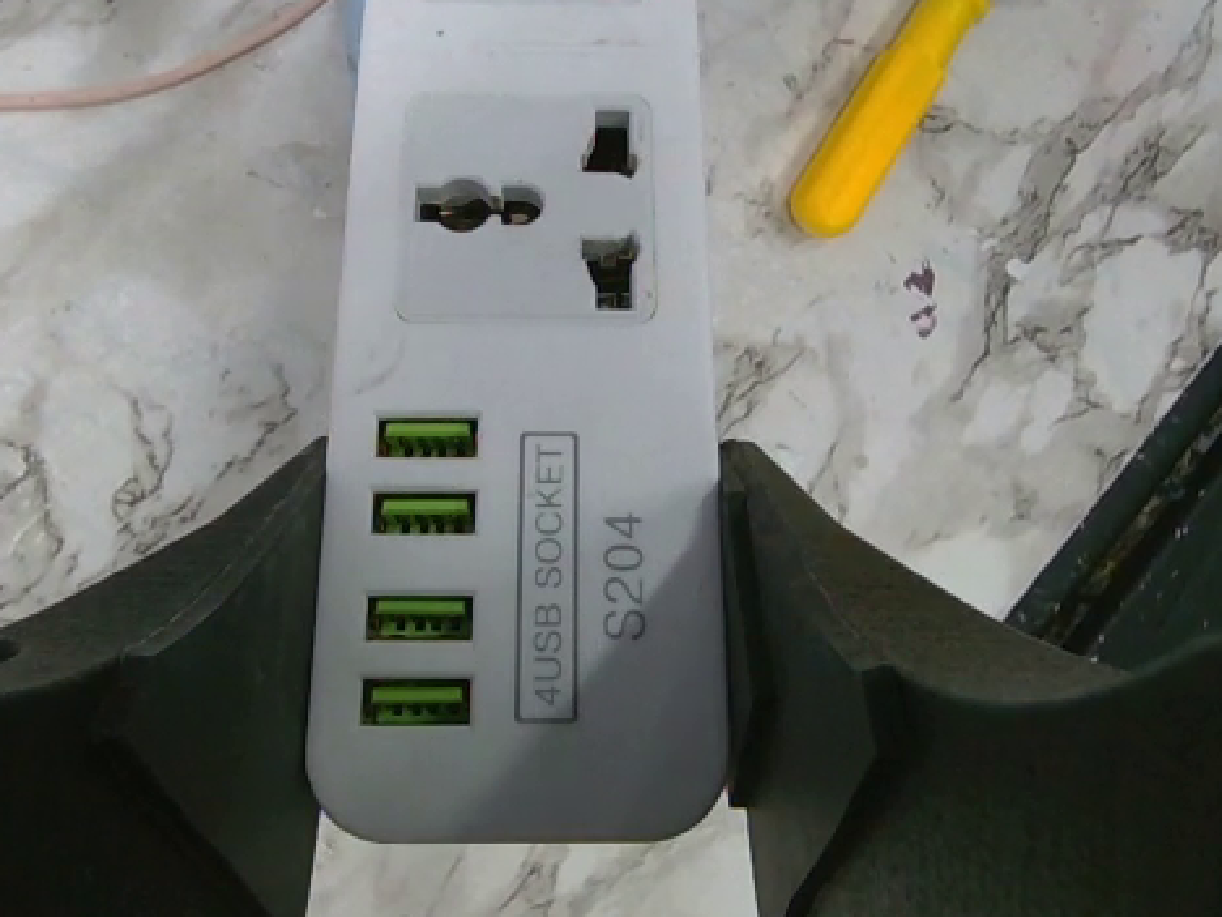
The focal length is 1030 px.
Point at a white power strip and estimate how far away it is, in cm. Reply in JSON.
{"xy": [515, 685], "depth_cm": 11.8}
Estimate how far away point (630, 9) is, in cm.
14.7
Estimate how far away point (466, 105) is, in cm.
14.1
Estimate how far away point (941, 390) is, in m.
0.29
